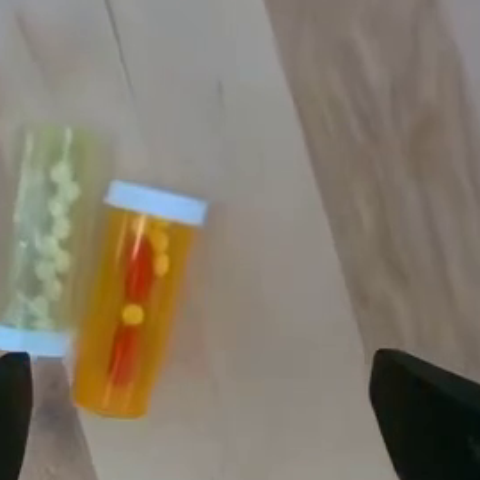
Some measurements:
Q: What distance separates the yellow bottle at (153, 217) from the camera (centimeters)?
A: 14.9 cm
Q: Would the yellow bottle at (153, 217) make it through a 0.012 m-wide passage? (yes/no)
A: no
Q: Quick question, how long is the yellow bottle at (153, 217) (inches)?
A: 2.5 in
